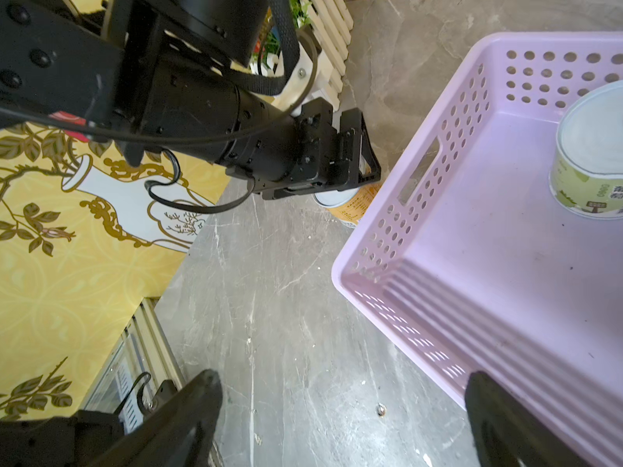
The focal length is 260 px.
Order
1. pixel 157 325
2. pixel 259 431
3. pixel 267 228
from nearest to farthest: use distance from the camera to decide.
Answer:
pixel 259 431
pixel 267 228
pixel 157 325

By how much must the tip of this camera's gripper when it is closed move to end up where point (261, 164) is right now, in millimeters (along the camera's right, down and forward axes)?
(-48, -102, 119)

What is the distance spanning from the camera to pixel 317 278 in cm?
34.7

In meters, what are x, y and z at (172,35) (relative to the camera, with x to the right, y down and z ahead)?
(-0.080, -0.108, 0.163)

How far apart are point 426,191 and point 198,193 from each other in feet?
1.557

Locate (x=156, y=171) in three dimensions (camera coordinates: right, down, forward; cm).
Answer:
(-28.7, -10.9, 52.4)

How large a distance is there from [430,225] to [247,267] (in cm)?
28.7

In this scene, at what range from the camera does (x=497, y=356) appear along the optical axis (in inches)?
8.18

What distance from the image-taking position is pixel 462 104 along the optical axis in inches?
9.50

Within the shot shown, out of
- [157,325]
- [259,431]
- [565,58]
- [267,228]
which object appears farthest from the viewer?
[157,325]

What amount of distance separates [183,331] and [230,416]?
0.589 feet

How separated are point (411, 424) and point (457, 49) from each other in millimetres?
425

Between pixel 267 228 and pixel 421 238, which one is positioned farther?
pixel 267 228

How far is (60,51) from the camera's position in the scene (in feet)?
0.424

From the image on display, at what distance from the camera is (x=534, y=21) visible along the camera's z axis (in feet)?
0.954

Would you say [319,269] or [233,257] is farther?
[233,257]

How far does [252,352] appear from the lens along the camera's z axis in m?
0.368

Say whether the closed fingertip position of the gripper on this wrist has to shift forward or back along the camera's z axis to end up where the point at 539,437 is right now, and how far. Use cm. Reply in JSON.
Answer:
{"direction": "back", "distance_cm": 3.5}

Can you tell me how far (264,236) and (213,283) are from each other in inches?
4.89

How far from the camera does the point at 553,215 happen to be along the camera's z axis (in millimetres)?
216

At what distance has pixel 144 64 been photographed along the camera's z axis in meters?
0.152

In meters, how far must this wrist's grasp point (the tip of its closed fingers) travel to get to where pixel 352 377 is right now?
0.207

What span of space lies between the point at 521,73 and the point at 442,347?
9.56 inches

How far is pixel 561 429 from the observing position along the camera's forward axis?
0.172 meters

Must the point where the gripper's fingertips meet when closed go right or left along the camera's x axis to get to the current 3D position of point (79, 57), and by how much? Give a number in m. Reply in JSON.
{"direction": "left", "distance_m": 0.116}

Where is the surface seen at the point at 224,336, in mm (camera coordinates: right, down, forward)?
(-128, 145, 412)

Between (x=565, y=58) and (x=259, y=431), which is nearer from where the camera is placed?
(x=565, y=58)
